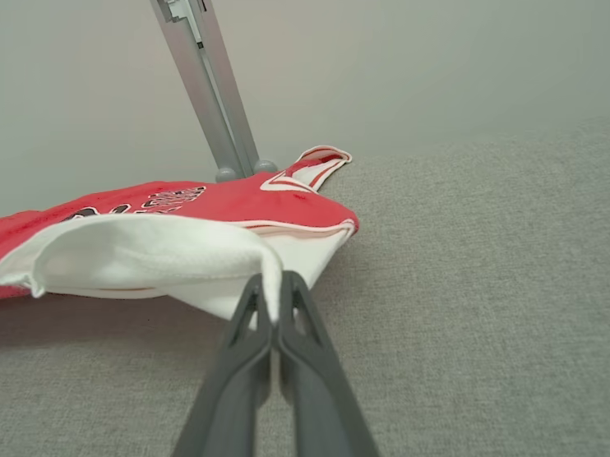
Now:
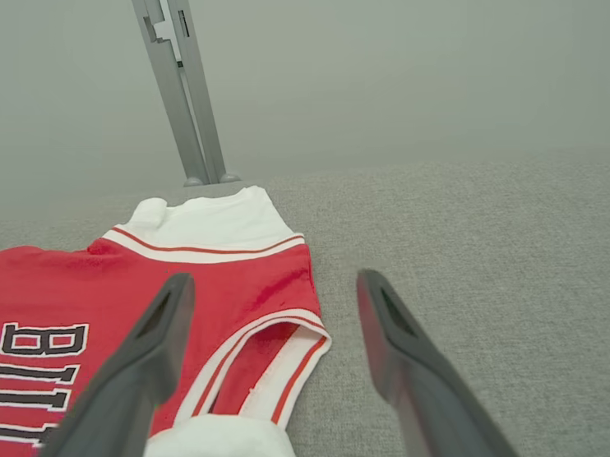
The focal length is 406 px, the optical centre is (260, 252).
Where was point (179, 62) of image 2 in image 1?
[199, 43]
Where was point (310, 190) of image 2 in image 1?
[348, 187]
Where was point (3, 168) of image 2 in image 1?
[34, 171]
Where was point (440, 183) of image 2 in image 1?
[517, 169]
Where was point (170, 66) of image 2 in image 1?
[190, 48]
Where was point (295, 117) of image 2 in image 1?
[332, 91]
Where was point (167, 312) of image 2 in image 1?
on the gripper
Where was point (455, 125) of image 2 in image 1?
[526, 83]
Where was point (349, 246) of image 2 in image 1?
[399, 266]
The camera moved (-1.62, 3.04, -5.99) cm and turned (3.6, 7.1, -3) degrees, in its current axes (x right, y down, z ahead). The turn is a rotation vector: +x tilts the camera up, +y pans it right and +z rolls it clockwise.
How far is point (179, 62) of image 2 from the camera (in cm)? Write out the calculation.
Same point in image 1: (199, 43)
Lens distortion: small
With the camera's turn undone = (199, 43) rotated by (-3.6, -7.1, 3) degrees = (159, 65)
Shift in x = 159 - 179 = -20 px
Pixels from centre = 159 - 260 = -101 px
Depth = (focal length * move right - pixels from centre * move ahead) / shift = (406 * (-1.62) - (-101) * (-5.99)) / (-20) = (-657.72 - 604.99) / (-20) = -1262.71 / (-20) = 63.1 cm
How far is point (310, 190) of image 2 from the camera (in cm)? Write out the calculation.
Same point in image 1: (348, 187)
Lens distortion: small
With the camera's turn undone = (348, 187) rotated by (-3.6, -7.1, 3) degrees = (298, 217)
Shift in y = 217 - 190 = 27 px
Pixels from centre = 217 - 252 = -35 px
Depth = (focal length * move down - pixels from centre * move ahead) / shift = (406 * 3.04 - (-35) * (-5.99)) / 27 = (1234.24 - 209.65) / 27 = 1024.59 / 27 = 37.9 cm
